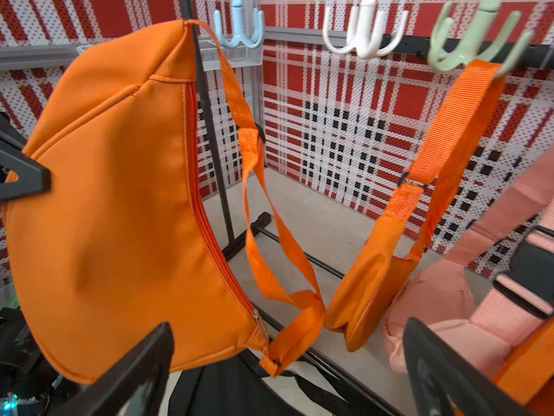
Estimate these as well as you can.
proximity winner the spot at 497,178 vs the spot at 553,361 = the spot at 553,361
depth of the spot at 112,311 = 207mm
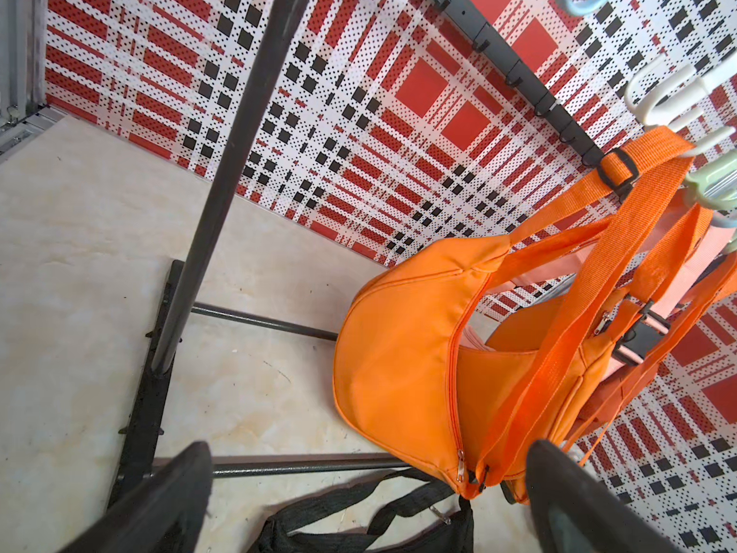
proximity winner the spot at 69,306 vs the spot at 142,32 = the spot at 69,306
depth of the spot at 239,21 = 482mm
